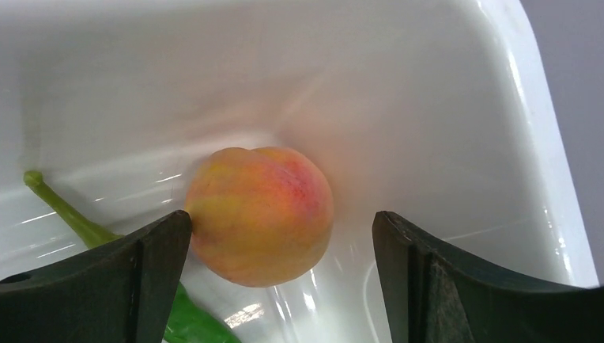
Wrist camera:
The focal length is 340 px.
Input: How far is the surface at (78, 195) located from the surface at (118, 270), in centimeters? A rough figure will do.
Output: 10 cm
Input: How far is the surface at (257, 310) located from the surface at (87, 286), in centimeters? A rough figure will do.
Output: 14 cm
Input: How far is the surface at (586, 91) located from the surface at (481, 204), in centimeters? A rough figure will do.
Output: 21 cm
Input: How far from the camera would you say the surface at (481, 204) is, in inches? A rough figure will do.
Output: 4 in
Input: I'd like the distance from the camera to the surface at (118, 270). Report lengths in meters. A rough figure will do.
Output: 0.09 m
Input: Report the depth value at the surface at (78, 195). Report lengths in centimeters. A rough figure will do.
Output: 16 cm
